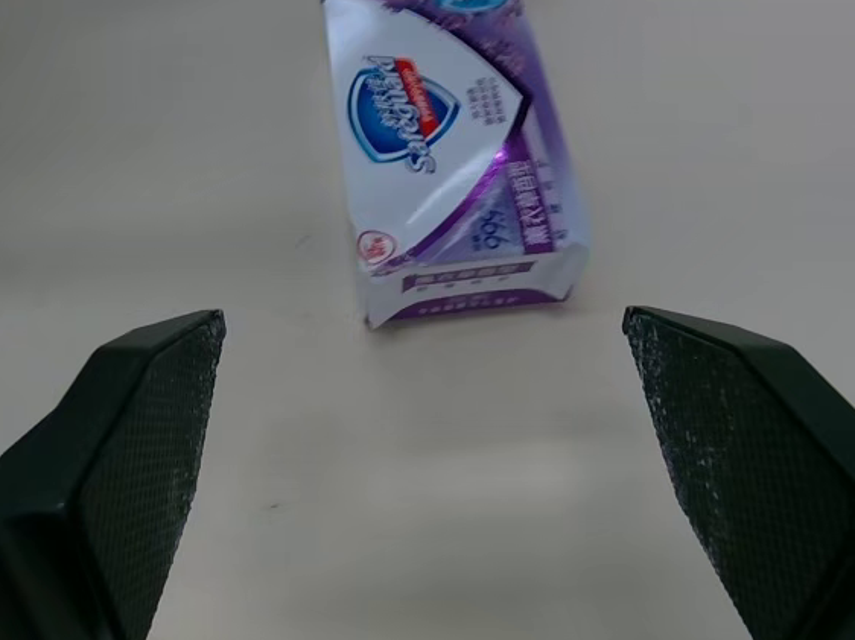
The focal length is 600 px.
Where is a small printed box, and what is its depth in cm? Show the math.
Pixel: (467, 216)
Endpoints: (341, 143), (556, 116)
Size in the image = √((556 − 341)² + (143 − 116)²) = 217 px
Real size ≈ 5.9 cm
Distance from the camera = focal length × real size ÷ size in the image = 600 × 5.9 ÷ 217 = 16.3 cm
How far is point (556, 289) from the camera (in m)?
0.160
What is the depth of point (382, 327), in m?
0.166
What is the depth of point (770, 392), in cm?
6.7
